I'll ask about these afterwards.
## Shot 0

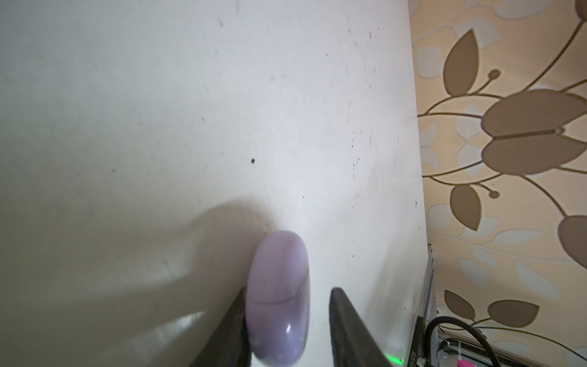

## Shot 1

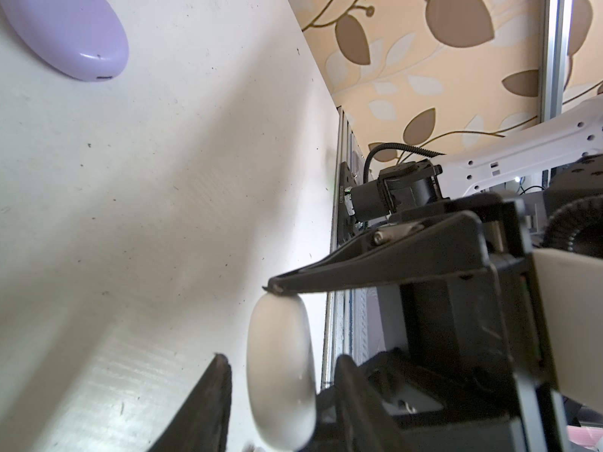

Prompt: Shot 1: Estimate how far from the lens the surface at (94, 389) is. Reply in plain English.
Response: Roughly 10.2 cm.

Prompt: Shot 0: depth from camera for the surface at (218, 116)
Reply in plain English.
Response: Looks like 8.6 cm.

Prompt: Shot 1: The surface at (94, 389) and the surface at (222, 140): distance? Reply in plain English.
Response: 17.5 cm

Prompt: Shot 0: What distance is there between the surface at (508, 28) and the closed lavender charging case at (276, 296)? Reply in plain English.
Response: They're about 57.3 cm apart.

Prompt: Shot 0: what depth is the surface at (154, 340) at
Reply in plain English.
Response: Depth: 6.9 cm.

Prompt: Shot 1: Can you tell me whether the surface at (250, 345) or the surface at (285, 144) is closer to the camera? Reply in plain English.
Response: Going with the surface at (250, 345).

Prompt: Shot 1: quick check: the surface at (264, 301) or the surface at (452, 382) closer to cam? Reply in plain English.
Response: It's the surface at (264, 301).

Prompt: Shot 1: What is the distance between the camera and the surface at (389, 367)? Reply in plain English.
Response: Maybe 13.1 cm.

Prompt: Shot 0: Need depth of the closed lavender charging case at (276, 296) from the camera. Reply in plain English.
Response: 7.5 cm, roughly.

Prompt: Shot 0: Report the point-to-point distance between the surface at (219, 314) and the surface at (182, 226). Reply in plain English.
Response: roughly 4.0 cm

